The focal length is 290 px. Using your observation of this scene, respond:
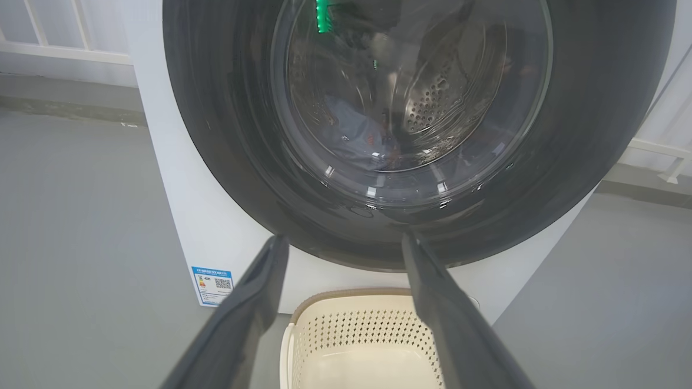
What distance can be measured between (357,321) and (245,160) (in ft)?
1.10

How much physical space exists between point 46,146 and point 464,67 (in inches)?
48.46

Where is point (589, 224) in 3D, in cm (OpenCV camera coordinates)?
(82.6, 10.3, 93.5)

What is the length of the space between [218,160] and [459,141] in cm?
29.3

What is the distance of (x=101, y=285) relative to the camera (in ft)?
1.86

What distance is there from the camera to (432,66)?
31.9cm

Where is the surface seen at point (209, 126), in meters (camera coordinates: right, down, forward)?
(-0.141, -0.070, 0.300)

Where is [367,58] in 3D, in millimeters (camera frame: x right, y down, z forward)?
(25, -153, 319)

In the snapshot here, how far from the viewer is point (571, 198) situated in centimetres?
31.5

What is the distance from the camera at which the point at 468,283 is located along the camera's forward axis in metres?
0.48

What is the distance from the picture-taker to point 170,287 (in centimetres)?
58.4

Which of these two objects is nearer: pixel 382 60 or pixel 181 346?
pixel 382 60

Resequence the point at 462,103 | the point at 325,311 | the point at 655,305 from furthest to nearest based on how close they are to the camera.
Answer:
the point at 655,305 > the point at 325,311 > the point at 462,103

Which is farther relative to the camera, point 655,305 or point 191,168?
point 655,305

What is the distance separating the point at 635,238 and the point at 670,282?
0.641 feet

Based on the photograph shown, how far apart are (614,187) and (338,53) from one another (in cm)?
137.0

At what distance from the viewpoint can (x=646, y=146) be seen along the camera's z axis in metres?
1.11

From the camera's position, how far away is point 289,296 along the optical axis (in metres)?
0.51

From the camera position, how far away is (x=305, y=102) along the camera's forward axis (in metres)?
0.34

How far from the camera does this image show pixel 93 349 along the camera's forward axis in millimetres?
472

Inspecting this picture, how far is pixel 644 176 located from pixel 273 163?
5.158ft

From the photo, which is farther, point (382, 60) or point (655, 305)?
point (655, 305)

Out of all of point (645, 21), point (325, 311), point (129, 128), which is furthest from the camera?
point (129, 128)
